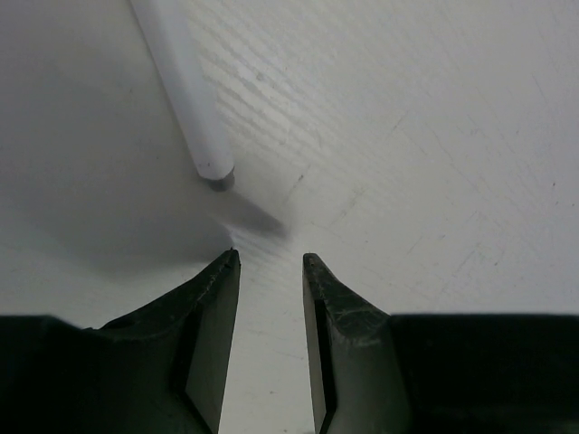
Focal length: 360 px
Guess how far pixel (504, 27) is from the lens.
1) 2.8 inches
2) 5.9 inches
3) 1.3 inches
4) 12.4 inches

2)

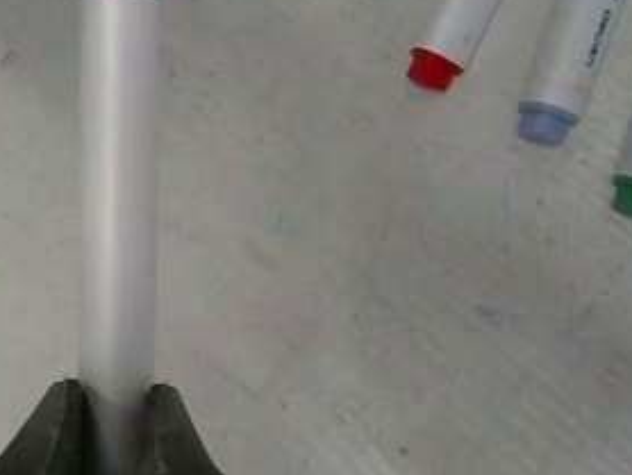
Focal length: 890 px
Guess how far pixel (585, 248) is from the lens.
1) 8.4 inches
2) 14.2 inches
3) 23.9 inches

1)

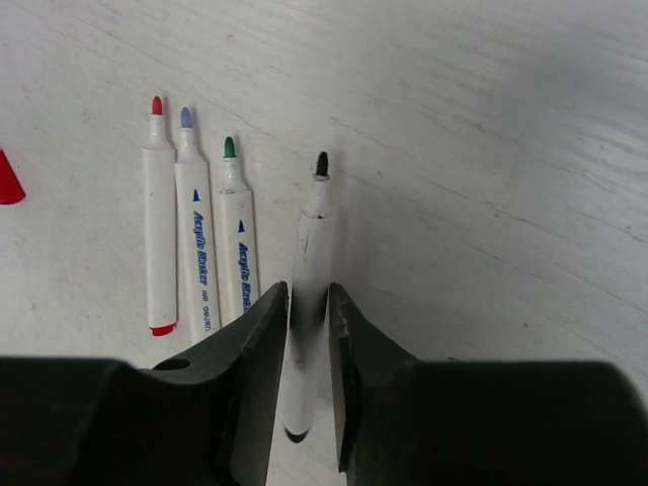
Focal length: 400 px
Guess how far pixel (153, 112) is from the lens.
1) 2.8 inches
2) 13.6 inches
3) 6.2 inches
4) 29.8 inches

3)

